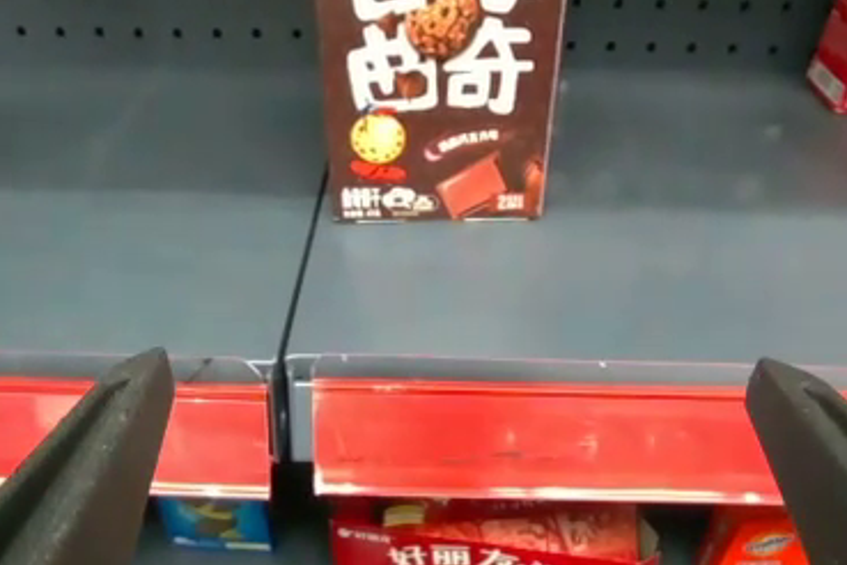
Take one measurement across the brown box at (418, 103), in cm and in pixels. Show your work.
Real size ~ 9.4 cm
Endpoints: (327, 103), (552, 103)
Size in pixels = 552 - 327 = 225 px
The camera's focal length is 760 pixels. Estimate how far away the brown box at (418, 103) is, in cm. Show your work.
Depth = focal length * real size / size in pixels = 760 * 9.4 / 225 = 31.8 cm
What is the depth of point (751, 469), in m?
0.274
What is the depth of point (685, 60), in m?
0.478
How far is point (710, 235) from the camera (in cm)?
33.5
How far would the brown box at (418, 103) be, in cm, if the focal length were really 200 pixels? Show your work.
Depth = focal length * real size / size in pixels = 200 * 9.4 / 225 = 8.4 cm
